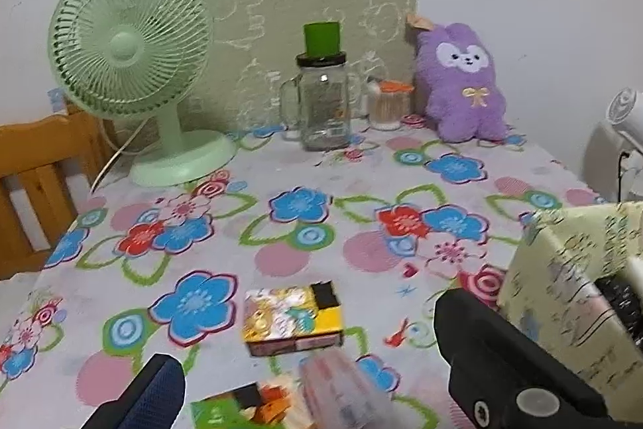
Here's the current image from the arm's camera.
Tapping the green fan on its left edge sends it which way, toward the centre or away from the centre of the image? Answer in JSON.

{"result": "toward the centre"}

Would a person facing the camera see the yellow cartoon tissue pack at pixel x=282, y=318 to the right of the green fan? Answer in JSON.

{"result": "no"}

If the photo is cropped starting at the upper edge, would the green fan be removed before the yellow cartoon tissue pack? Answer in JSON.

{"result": "yes"}

